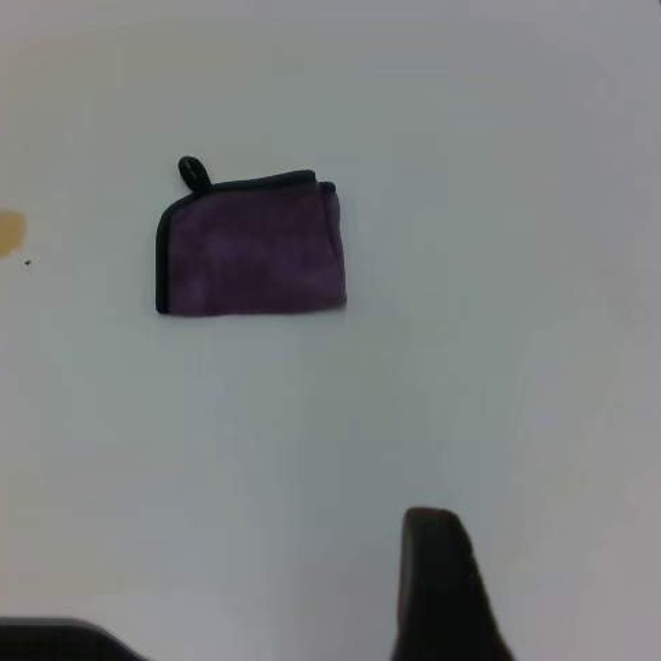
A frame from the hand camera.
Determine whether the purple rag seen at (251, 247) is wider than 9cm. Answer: Yes
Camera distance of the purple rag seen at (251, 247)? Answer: 57.6cm
